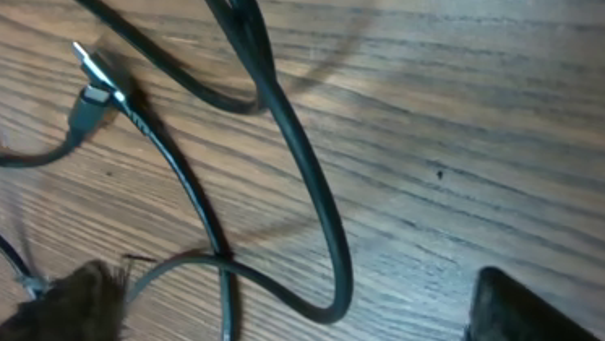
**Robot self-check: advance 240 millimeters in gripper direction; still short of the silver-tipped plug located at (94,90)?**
Nope

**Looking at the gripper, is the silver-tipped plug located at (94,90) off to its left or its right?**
Left

